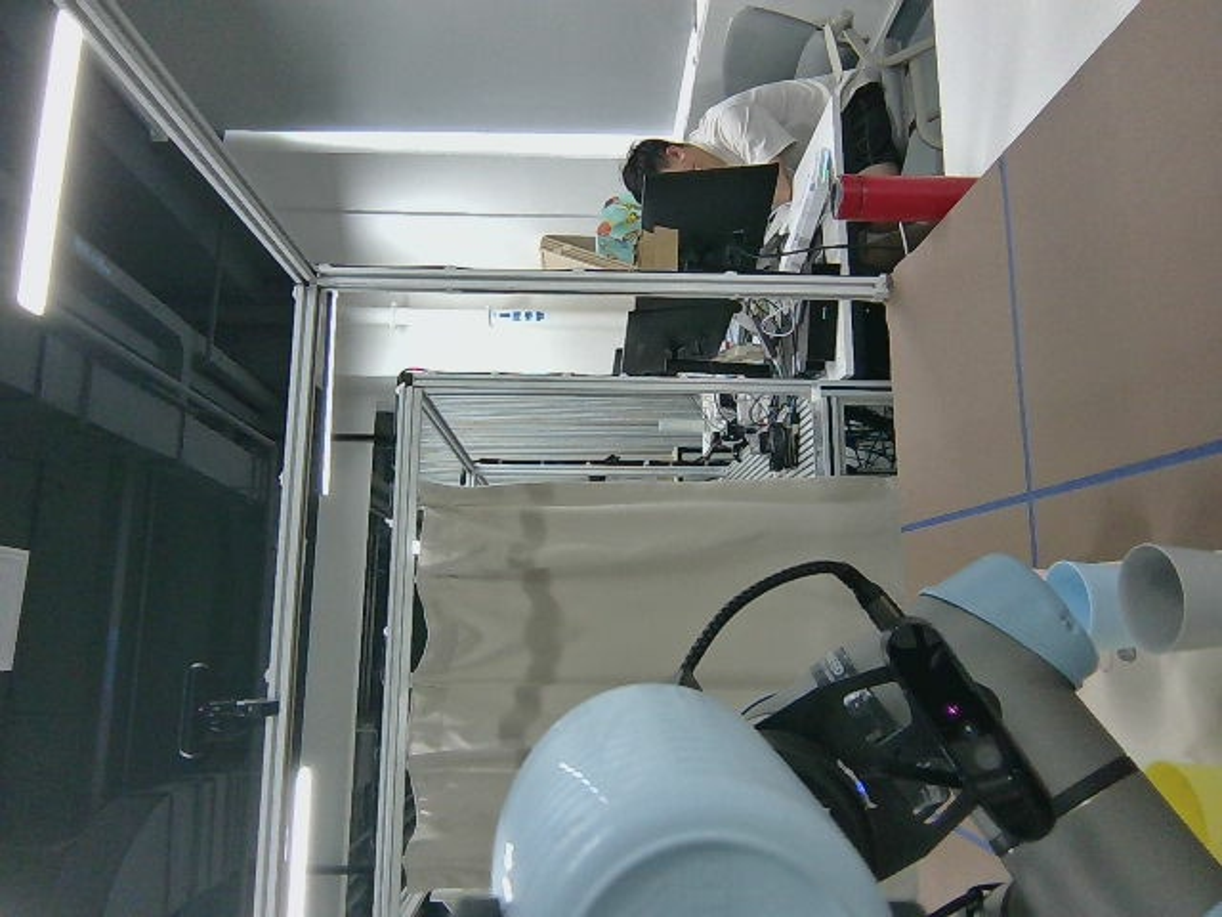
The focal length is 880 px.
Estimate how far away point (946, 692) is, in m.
0.399
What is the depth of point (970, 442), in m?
1.104
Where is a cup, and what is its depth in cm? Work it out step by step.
Pixel: (1169, 583)
Opposite edges: (1170, 547), (1170, 650)
Apparent size = 650 - 547 = 103 px
Actual size ~ 7.4 cm
Depth = focal length * actual size / apparent size = 880 * 7.4 / 103 = 63.2 cm
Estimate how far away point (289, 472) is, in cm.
133.1
